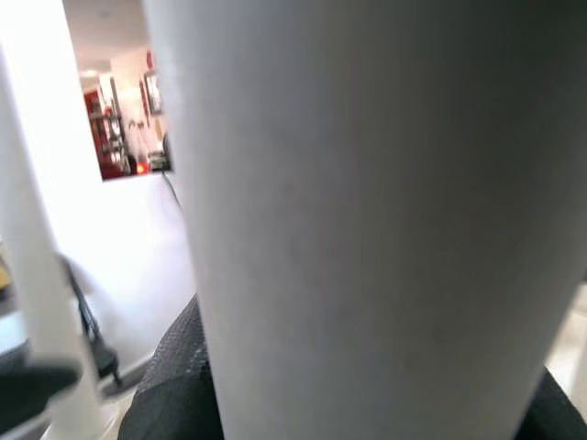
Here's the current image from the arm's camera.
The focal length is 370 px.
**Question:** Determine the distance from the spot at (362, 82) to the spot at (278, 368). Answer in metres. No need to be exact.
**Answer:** 0.04

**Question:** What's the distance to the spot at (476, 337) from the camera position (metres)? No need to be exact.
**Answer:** 0.05

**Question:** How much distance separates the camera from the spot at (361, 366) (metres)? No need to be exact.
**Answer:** 0.05

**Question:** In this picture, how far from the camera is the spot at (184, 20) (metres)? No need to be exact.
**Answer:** 0.04

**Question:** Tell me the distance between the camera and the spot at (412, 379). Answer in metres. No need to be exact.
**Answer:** 0.05

